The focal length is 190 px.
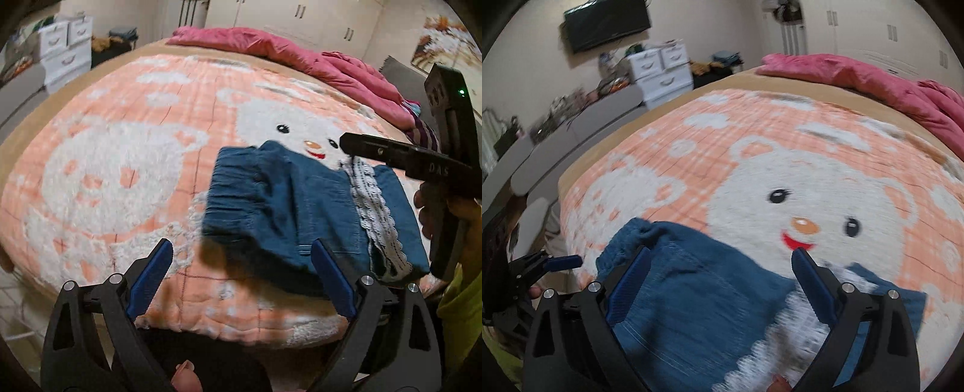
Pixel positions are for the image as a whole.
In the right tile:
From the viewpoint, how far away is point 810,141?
0.333 metres

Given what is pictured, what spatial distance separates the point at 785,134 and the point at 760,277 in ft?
0.990

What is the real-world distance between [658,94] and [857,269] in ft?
5.182

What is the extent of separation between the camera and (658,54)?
107.7cm

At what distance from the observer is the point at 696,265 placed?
17.1cm

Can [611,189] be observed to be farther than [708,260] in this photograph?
Yes

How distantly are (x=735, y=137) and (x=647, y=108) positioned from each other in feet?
3.926

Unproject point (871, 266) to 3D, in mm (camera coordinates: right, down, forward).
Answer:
(176, 79, 153)

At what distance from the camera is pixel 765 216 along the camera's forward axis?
0.236 m

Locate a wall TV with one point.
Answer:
[605,23]

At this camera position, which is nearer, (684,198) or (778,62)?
(684,198)

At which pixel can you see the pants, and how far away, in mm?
(692,301), 159 mm

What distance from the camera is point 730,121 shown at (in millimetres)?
437

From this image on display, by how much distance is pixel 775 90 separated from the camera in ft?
2.000

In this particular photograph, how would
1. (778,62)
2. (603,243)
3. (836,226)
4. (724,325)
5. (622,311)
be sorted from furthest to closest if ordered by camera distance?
1. (778,62)
2. (603,243)
3. (836,226)
4. (724,325)
5. (622,311)

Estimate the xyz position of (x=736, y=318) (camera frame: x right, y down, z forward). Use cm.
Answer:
(1.4, 10.9, 14.5)

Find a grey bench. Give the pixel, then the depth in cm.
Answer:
(572, 135), 86.9 cm

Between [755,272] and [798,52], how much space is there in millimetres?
3360

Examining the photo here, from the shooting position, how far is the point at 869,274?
133 mm

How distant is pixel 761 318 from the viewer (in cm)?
14.1
